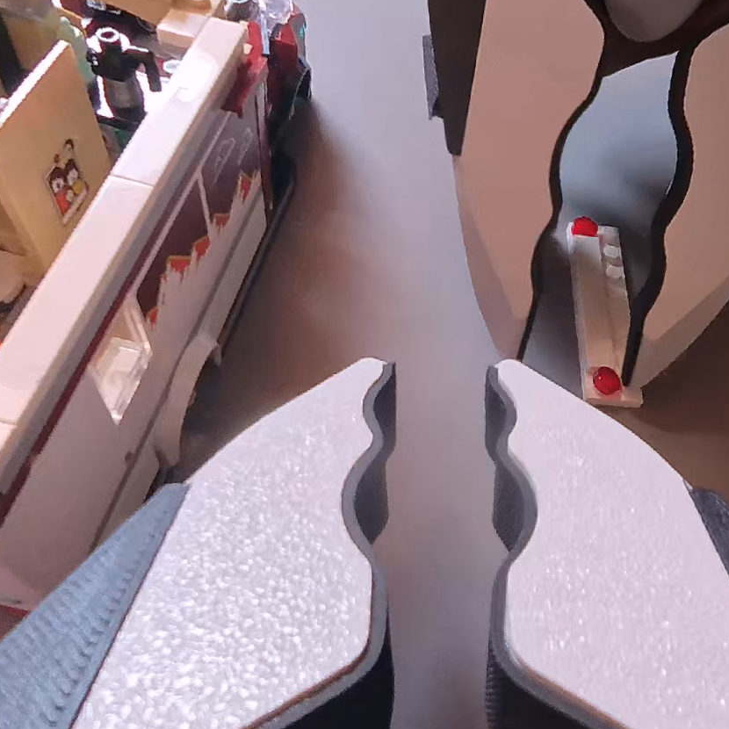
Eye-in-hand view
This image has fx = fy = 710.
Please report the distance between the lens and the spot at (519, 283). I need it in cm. 17.1
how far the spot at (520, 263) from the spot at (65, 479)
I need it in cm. 10.8
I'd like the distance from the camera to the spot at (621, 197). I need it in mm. 233
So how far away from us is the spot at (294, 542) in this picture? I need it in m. 0.086
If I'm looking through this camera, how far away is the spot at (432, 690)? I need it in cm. 14.7
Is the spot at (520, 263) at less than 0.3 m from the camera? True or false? true
